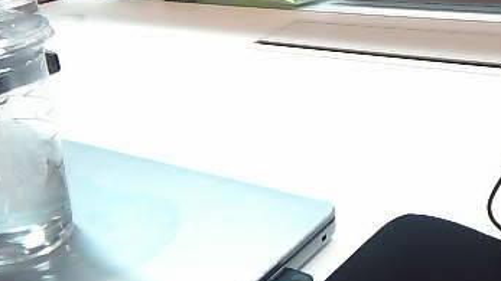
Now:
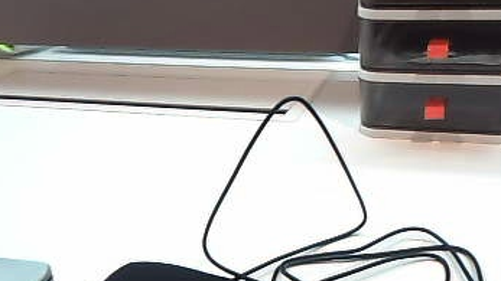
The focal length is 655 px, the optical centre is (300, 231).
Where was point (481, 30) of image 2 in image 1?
out of view
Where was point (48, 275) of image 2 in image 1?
[332, 215]
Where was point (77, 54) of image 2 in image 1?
[356, 6]
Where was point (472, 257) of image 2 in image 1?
out of view
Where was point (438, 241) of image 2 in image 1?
out of view
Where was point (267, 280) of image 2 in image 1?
out of view
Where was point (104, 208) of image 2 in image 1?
[380, 157]
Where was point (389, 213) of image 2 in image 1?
out of view
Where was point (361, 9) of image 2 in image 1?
out of view
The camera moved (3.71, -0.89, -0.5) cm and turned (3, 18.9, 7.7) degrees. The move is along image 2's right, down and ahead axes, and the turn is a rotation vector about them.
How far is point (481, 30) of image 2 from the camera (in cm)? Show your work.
In image 1: out of view, so can't triangulate
Depth: about 49.6 cm
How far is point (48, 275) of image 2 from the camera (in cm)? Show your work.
In image 1: (332, 215)
Lens distortion: small
Corrected for the turn = (332, 215) rotated by (-3, -18.9, -7.7) degrees = (111, 260)
Disparity in x = 111 - 48 = 63 px
Pixels from centre = 111 - 300 = -189 px
Depth = (focal length * move right - pixels from centre * move ahead) / disparity = (655 * 3.71 - (-189) * (-0.5)) / 63 = (2430.05 - 94.5) / 63 = 2335.55 / 63 = 37.1 cm
